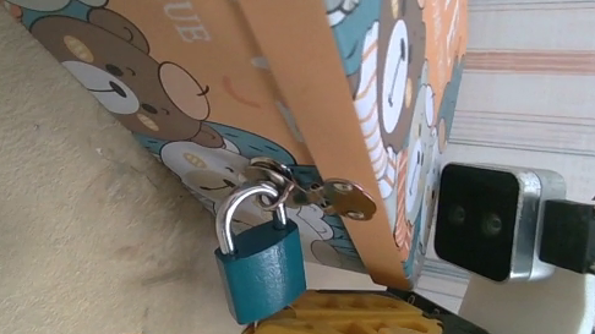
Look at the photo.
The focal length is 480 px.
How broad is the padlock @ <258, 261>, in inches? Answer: 1.0in.
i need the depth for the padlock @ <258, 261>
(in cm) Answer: 13.4cm.
